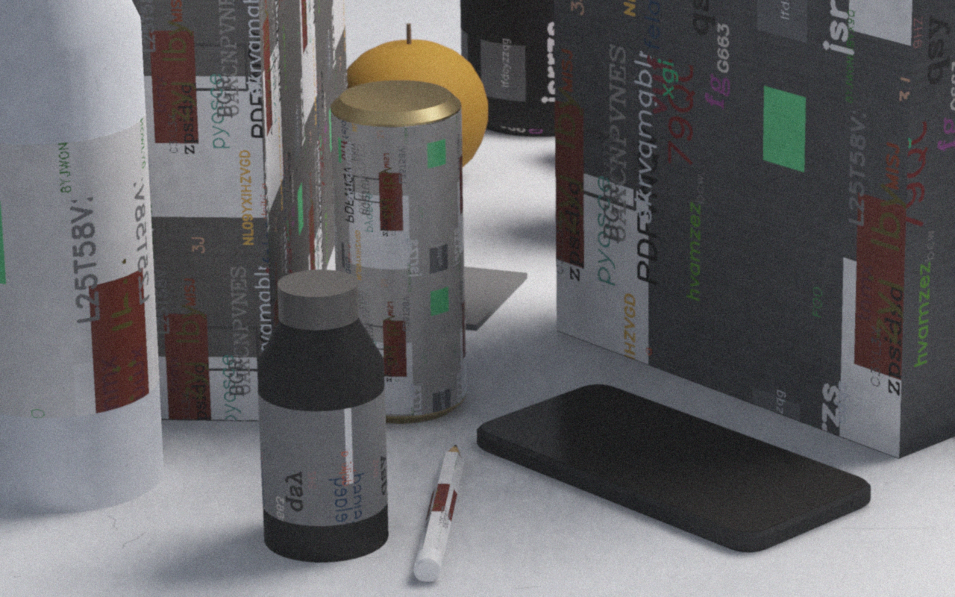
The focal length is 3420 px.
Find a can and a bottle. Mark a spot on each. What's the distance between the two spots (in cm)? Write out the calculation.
Can: at (404, 236), depth ~ 137.9 cm
Bottle: at (322, 424), depth ~ 126.3 cm
Difference across the image ~ 7.6 cm
Depth difference = 137.9 - 126.3 = 11.6 cm
Distance = sqrt(difference across the image**2 + depth difference**2) = sqrt(7.6**2 + 11.6**2) = 13.9 cm
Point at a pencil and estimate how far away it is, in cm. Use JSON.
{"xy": [439, 517], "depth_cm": 129.7}
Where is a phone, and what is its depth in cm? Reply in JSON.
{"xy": [675, 467], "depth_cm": 134.2}
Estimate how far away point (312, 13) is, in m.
1.528
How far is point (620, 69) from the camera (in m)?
1.435
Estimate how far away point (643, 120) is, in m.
1.432
